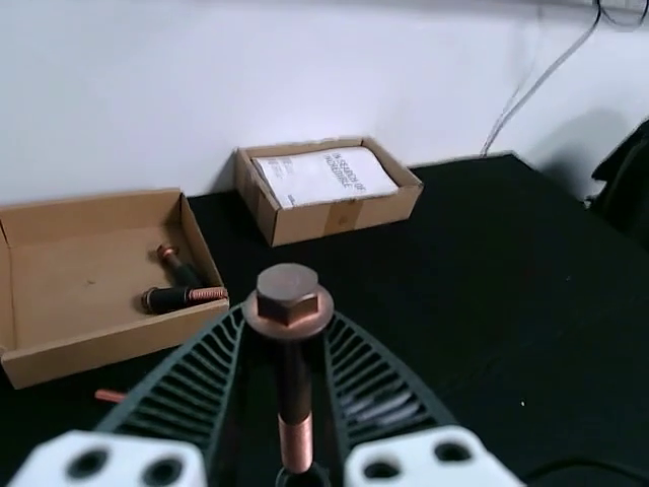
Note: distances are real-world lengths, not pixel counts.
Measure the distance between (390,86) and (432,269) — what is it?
22.0cm

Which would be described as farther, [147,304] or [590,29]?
[590,29]

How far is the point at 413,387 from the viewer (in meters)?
0.09

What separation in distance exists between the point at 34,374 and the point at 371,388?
1.001 feet

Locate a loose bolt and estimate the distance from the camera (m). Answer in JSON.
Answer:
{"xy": [107, 395], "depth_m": 0.319}

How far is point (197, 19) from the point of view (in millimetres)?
385

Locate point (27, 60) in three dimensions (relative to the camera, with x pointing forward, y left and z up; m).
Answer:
(0.345, 0.224, 0.139)

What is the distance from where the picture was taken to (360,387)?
0.09m

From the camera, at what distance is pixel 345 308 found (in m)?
0.42

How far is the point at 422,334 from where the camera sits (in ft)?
1.38

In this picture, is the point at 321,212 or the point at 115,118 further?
the point at 321,212

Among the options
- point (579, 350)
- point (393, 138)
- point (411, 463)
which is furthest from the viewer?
point (393, 138)

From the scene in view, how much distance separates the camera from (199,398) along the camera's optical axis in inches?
3.57

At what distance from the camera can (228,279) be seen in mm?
421

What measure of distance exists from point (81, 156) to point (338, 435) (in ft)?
1.36

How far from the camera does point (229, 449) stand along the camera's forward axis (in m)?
0.09

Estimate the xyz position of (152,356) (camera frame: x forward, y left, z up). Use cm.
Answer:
(35.1, 13.1, -8.5)

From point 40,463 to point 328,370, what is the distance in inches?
2.09
